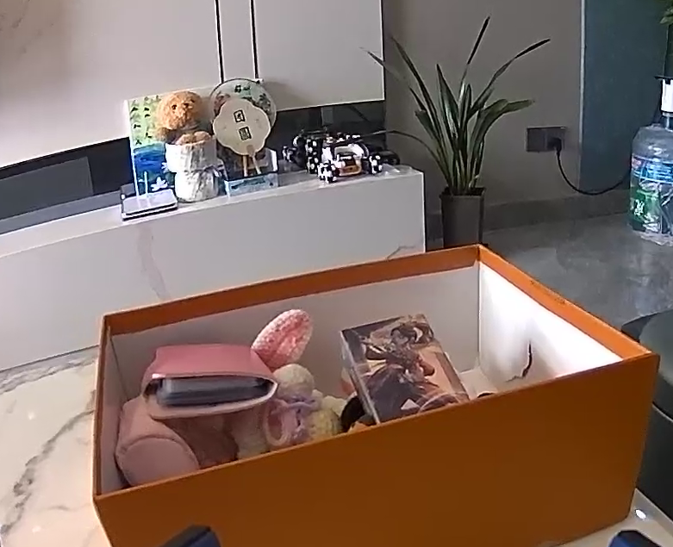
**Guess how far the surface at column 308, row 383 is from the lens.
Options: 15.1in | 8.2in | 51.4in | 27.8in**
15.1in

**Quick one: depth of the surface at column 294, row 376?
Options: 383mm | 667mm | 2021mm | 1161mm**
383mm

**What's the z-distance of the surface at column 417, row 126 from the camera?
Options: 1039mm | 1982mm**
1982mm

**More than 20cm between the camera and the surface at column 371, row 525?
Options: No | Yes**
Yes

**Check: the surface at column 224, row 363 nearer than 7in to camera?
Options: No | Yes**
No

